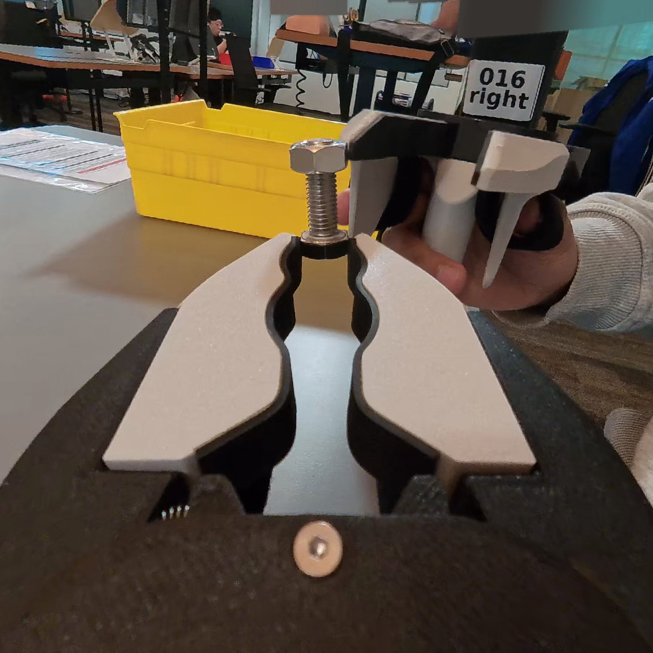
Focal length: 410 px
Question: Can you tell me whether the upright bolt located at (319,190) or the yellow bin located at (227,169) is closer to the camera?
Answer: The upright bolt is nearer the lens.

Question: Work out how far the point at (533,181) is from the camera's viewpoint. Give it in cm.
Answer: That's 12.3 cm.

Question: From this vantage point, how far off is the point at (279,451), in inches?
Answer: Around 3.2 in.

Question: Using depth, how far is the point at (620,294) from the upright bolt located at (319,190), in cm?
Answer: 26.3 cm or so.

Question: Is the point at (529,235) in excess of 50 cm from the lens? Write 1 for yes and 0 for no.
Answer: 0

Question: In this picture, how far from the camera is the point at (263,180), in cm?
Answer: I'd estimate 37.5 cm.

